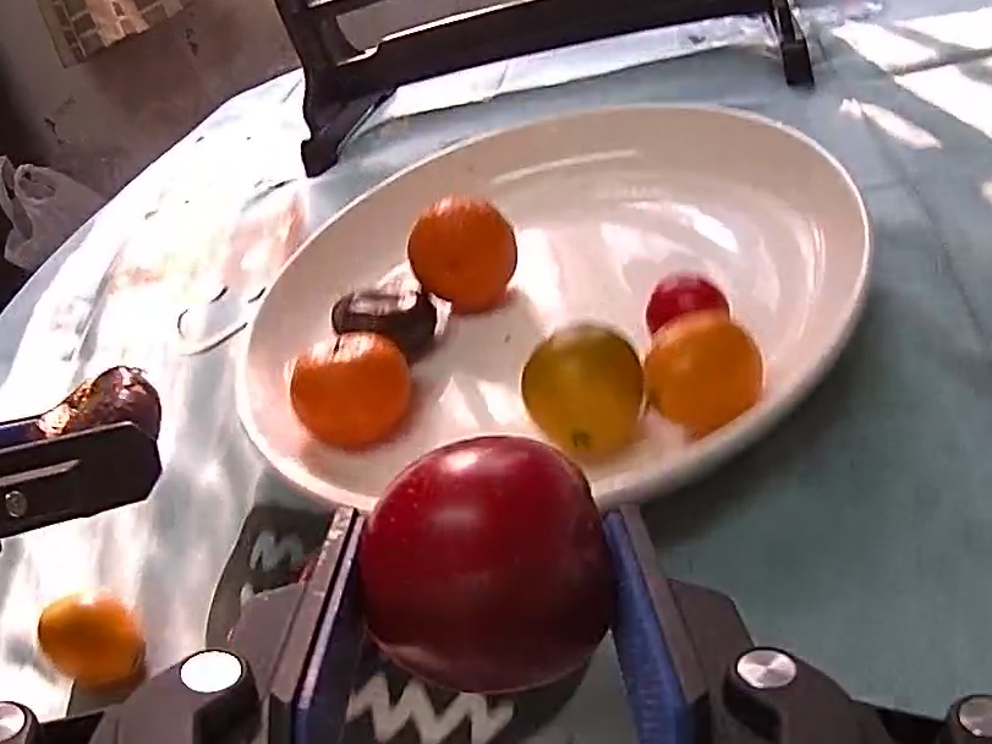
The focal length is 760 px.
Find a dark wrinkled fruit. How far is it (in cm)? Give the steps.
Location: (404, 316)
Opposite edges: (341, 298), (436, 333)
Size in the image = √((436 − 341)² + (333 − 298)²) = 101 px
Physical size ≈ 4.2 cm
Depth = focal length × physical size / size in the image = 760 × 4.2 / 101 = 31.6 cm
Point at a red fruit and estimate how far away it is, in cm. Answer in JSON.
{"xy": [486, 564], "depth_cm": 10.0}
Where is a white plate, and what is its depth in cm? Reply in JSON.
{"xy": [614, 200], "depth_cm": 35.4}
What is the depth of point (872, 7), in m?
0.472
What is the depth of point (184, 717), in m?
0.065
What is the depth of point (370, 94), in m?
0.568
